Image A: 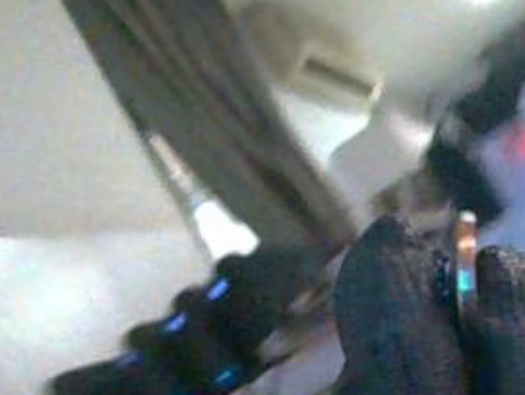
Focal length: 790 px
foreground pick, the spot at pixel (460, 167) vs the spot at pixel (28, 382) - The spot at pixel (460, 167).
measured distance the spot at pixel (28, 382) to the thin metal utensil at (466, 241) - 96.4 cm.
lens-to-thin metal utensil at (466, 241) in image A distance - 9.1 cm.
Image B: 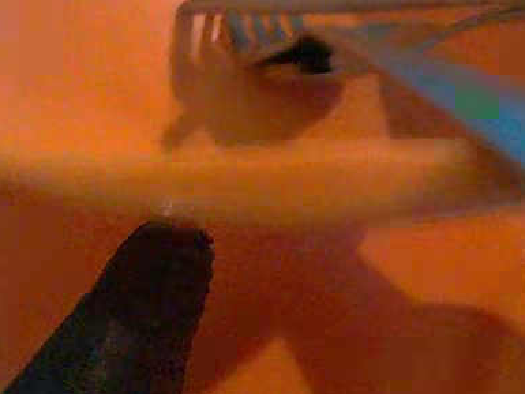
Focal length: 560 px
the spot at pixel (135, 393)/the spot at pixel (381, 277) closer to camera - The spot at pixel (135, 393).
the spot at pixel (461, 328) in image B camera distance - 10.2 cm.
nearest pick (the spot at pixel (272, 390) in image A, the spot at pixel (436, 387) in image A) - The spot at pixel (436, 387) in image A.
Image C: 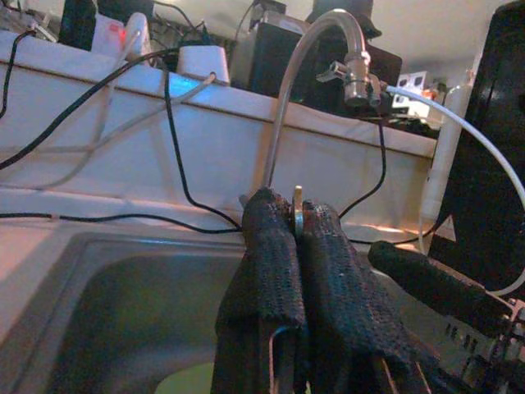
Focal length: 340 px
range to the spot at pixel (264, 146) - 55.4 cm.
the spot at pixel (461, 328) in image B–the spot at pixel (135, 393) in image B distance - 6.2 cm.
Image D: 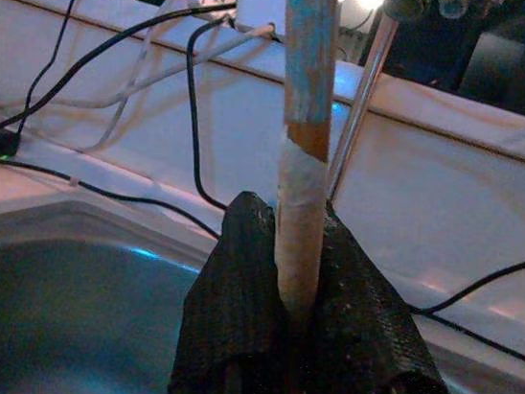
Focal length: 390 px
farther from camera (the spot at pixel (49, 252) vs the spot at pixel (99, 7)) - The spot at pixel (99, 7).
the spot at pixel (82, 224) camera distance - 38.5 cm.
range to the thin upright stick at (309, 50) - 5.6 cm.
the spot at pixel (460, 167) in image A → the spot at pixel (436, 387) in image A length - 57.5 cm.
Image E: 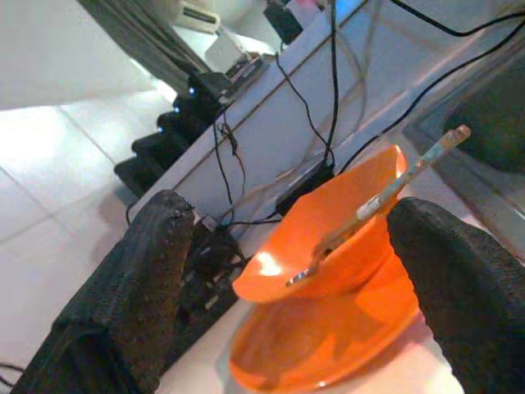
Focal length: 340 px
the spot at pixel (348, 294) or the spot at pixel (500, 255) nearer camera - The spot at pixel (500, 255).
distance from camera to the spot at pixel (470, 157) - 33.7 cm.
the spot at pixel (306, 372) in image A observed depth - 60.0 cm.
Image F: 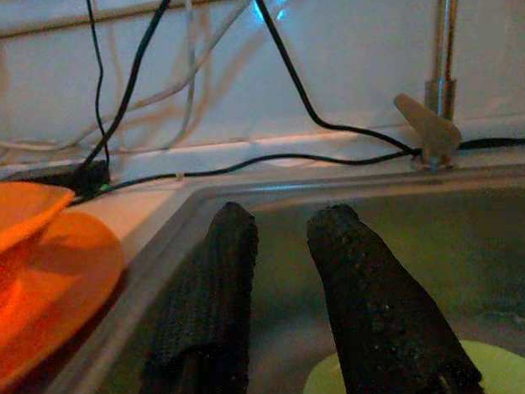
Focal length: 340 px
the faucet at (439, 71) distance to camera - 32.6 cm.
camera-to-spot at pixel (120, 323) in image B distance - 7.1 cm.
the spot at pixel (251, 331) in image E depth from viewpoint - 35.5 cm.
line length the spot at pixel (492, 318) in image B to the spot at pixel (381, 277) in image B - 2.4 cm.
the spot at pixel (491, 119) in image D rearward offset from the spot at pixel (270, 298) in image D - 31.5 cm.
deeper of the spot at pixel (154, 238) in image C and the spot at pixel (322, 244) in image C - The spot at pixel (154, 238) in image C.
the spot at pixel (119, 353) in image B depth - 6.8 cm.
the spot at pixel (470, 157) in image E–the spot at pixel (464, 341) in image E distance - 32.3 cm.
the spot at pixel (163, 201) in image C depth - 53.0 cm.
